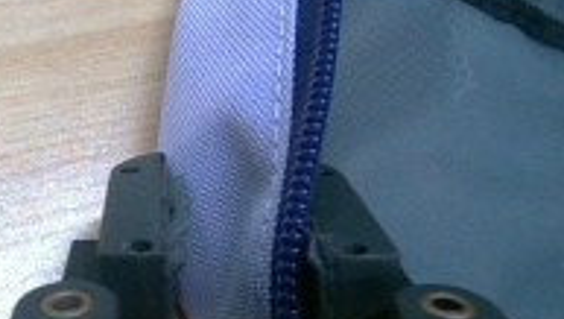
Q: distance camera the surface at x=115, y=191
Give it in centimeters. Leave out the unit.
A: 8.7
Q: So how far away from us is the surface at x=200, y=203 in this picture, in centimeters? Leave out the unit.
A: 9.0
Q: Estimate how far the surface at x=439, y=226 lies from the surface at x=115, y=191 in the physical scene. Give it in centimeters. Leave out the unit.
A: 6.1
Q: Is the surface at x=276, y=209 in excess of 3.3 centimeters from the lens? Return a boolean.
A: True
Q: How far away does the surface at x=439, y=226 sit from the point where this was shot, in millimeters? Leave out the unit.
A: 119
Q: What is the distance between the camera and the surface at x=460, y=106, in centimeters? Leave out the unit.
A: 13.6
